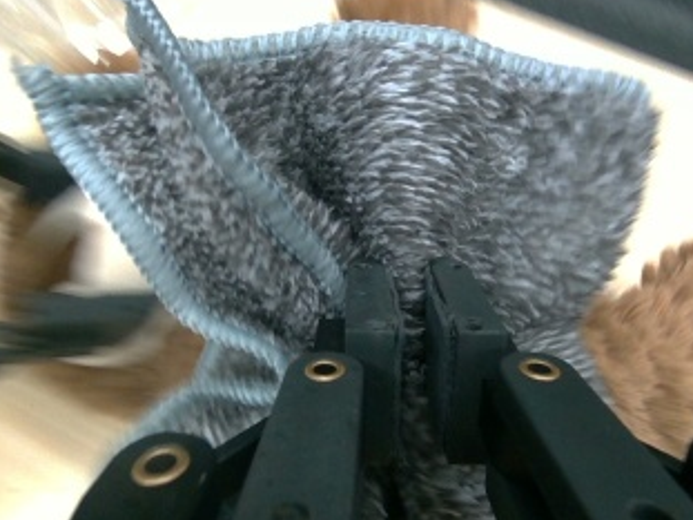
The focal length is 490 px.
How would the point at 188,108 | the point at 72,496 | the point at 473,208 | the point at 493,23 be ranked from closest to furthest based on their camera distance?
the point at 188,108
the point at 473,208
the point at 72,496
the point at 493,23

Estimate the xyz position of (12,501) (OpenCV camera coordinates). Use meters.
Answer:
(-0.142, 0.102, 0.209)

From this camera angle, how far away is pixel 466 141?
10.4 cm

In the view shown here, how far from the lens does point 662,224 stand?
283 mm

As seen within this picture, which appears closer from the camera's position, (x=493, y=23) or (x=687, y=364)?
(x=687, y=364)

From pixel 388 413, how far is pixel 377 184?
0.164ft

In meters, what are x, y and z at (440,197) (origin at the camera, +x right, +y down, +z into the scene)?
(0.021, -0.014, 0.107)

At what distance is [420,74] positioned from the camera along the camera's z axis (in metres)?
0.10

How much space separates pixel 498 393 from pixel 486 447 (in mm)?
13

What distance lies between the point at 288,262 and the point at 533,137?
6.1 centimetres

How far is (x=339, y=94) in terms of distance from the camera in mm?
100

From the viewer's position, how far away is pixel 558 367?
0.231 feet

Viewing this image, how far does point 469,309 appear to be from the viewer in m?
0.08

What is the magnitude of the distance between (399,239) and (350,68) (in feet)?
0.13

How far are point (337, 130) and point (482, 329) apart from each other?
0.170ft

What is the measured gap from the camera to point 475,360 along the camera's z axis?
0.08m

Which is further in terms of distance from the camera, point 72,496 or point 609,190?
point 72,496

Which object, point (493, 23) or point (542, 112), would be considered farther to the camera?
point (493, 23)

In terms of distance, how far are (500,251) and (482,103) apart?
0.116 feet

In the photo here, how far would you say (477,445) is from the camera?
0.08m

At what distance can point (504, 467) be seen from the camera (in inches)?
2.68

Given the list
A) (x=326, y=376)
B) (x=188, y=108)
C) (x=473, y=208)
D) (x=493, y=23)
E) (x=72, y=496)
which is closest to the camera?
(x=326, y=376)

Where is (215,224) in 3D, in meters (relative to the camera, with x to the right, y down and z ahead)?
(-0.026, -0.007, 0.097)
